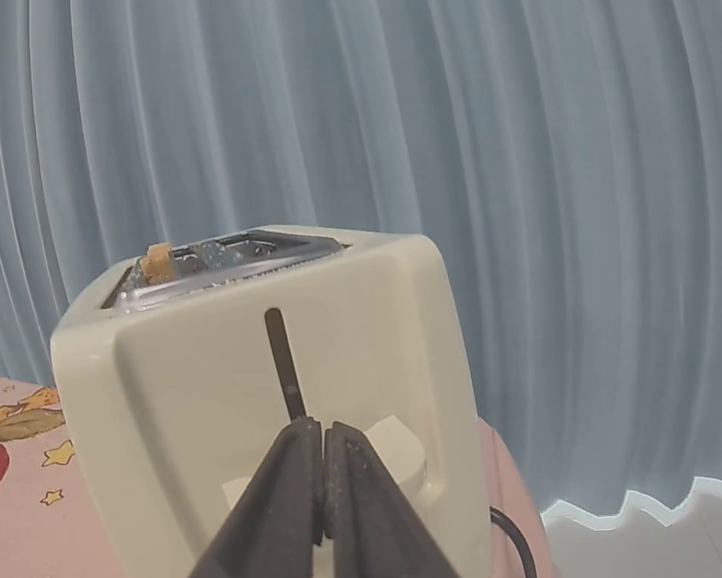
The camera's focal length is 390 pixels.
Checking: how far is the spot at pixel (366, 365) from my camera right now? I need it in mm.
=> approx. 106 millimetres
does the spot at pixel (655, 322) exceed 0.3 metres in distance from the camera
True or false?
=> true
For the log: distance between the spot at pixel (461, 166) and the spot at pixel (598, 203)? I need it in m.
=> approx. 0.277 metres
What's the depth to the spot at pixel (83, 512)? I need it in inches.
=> approx. 8.5 inches
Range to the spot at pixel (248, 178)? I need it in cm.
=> approx. 79.0 centimetres
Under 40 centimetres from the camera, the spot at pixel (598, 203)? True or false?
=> false
